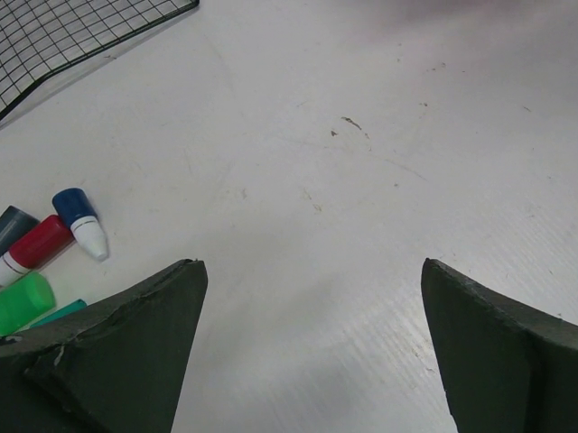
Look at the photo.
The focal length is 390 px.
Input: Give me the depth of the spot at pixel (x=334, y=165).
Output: 273 mm
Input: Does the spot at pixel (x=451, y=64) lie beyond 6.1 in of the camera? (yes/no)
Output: yes
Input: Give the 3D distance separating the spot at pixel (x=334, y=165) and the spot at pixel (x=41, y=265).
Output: 206 mm
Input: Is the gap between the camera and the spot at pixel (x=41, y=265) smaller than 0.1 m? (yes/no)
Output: no
